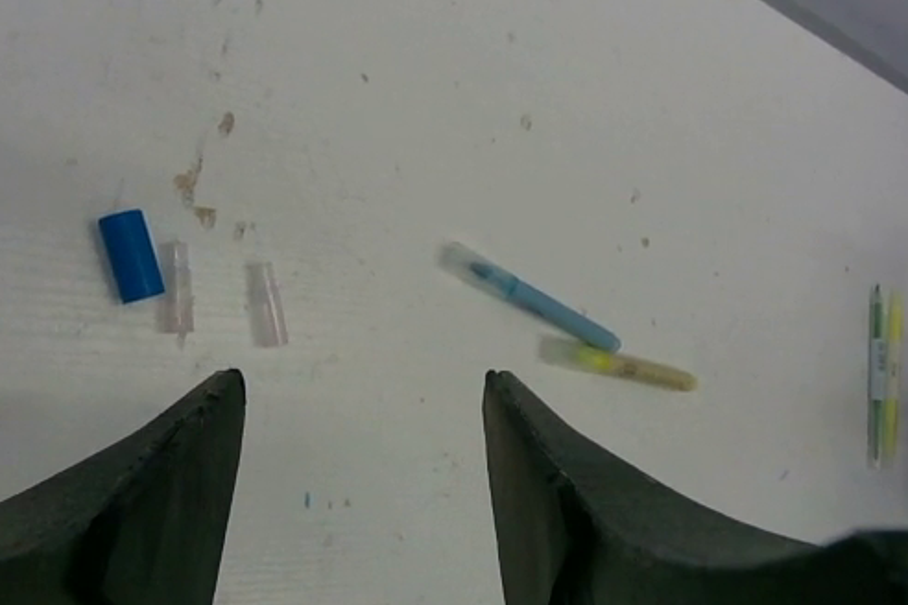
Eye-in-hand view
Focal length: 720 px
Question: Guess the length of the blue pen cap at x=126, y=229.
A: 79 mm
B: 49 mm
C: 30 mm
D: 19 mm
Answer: C

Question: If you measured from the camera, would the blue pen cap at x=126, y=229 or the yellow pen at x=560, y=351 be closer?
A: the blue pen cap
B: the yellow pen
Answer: A

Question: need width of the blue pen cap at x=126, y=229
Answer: 15 mm.

